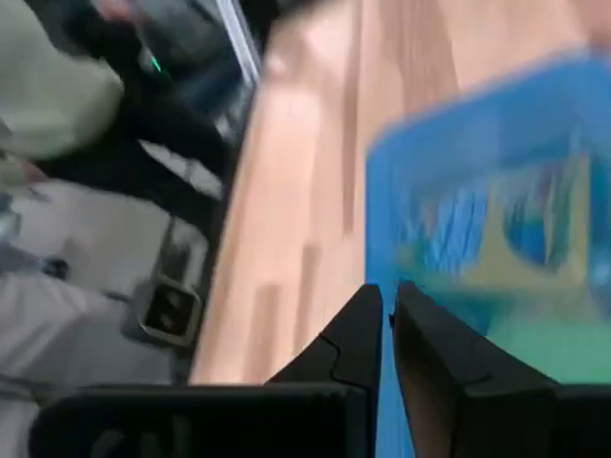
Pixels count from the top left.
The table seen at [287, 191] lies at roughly 14.4 inches from the camera.
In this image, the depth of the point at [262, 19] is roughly 21.8 inches.
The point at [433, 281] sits 9.0 inches from the camera.
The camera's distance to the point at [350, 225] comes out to 11.8 inches.
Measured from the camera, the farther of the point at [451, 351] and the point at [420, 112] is the point at [420, 112].
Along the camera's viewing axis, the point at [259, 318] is 12.1 inches out.
